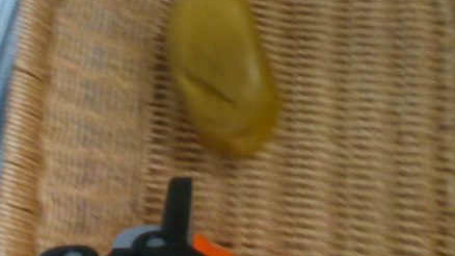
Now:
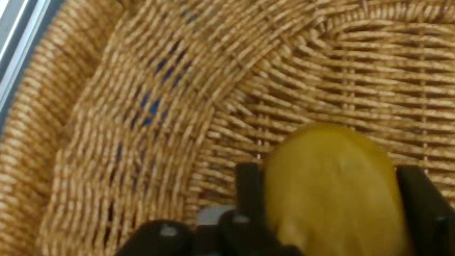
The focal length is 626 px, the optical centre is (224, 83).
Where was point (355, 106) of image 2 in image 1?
out of view
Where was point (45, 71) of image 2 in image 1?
out of view
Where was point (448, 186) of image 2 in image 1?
[309, 22]
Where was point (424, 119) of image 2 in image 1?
out of view
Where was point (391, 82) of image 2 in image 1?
out of view
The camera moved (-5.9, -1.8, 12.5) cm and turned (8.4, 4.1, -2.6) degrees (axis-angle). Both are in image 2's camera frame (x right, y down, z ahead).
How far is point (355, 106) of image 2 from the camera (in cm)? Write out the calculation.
Match in image 1: out of view, so can't triangulate
Depth ≈ 24.9 cm
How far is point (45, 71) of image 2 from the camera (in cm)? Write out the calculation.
Match in image 1: out of view, so can't triangulate
Depth ≈ 19.8 cm
